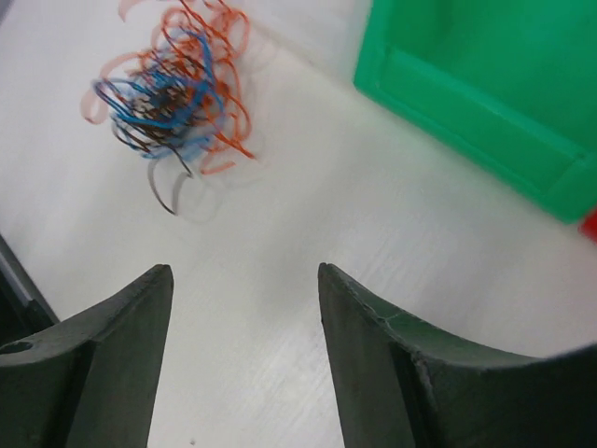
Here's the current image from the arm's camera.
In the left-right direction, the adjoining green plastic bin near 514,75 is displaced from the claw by 0.138m right.
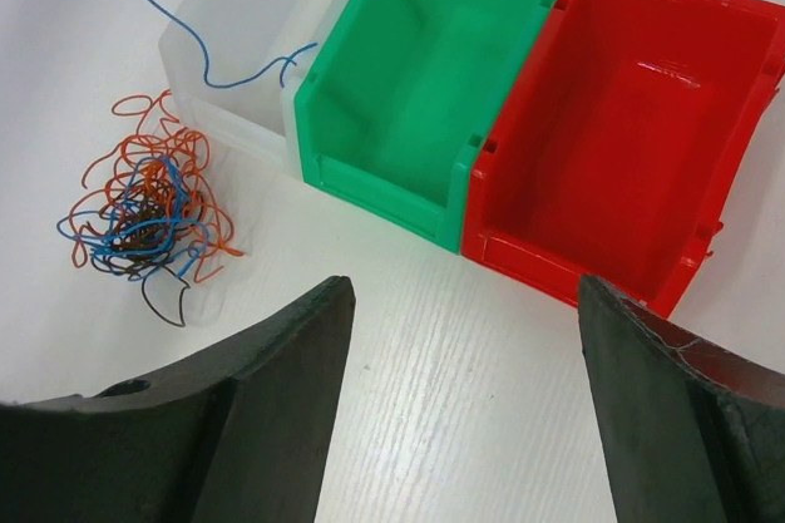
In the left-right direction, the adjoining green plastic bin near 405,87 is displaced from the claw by 0.043m left.
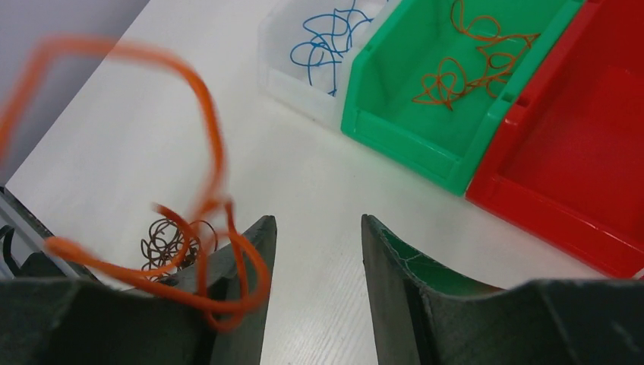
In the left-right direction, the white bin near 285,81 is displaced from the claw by 0.034m left.
